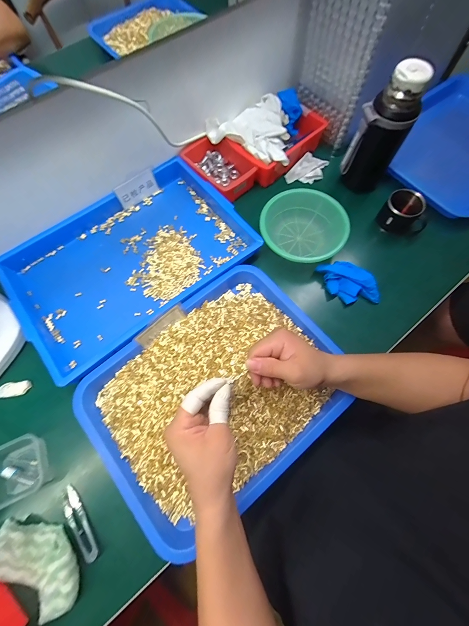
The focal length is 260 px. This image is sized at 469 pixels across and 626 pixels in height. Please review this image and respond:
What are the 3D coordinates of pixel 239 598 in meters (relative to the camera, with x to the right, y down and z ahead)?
(0.005, 0.283, 0.260)

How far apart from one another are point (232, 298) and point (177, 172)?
317 millimetres

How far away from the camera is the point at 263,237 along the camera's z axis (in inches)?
19.32

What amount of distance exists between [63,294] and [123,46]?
0.755 metres

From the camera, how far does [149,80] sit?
68.3 centimetres

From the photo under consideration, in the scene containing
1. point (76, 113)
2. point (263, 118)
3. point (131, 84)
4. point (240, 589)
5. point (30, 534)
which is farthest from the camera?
point (131, 84)

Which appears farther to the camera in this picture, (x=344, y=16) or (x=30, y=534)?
(x=344, y=16)

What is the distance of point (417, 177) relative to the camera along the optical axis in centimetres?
82.0

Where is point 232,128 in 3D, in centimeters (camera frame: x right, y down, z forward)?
(-0.5, -39.1, 55.5)

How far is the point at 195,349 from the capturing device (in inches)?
17.38

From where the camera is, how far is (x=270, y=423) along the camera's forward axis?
1.315 ft

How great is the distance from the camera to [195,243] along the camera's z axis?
53.5 centimetres

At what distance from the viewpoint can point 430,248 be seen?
1.780 feet

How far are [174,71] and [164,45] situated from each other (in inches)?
1.95

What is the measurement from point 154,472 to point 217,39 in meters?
0.891

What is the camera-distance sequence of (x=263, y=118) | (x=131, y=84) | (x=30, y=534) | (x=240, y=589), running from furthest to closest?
(x=131, y=84), (x=263, y=118), (x=30, y=534), (x=240, y=589)

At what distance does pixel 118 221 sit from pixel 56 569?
0.570 meters

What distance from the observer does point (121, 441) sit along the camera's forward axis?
0.402 meters

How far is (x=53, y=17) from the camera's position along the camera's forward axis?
1.193 meters

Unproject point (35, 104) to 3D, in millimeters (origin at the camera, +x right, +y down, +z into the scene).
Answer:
(-301, -316, 397)

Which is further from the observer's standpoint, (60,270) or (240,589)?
(60,270)

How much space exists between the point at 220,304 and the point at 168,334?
0.109 metres

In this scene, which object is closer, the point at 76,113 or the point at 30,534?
the point at 30,534
